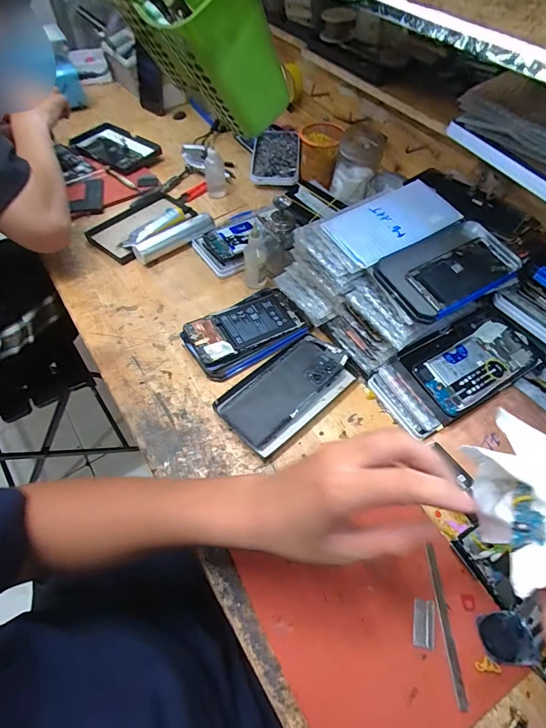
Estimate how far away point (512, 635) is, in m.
0.343
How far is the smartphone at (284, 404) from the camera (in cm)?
49.8
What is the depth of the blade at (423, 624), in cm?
36.1
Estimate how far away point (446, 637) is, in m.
0.359
